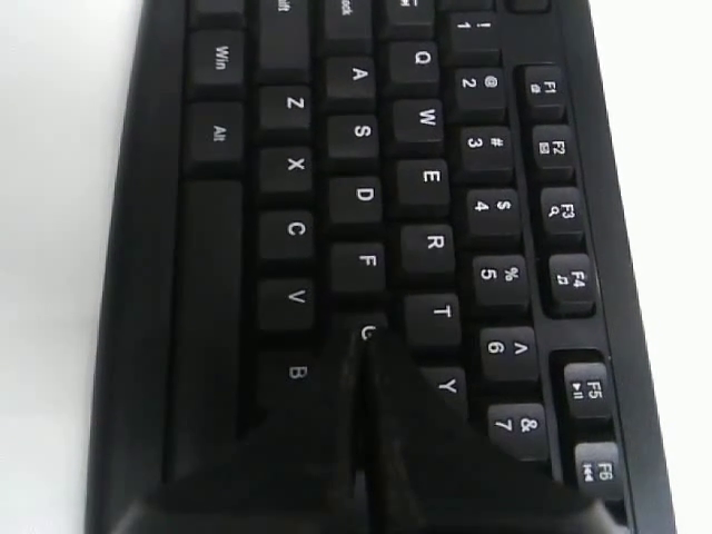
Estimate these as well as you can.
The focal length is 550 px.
Operator: Is the gap between the fingertips and the keyboard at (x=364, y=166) smaller than 0.16 meters?
Robot: Yes
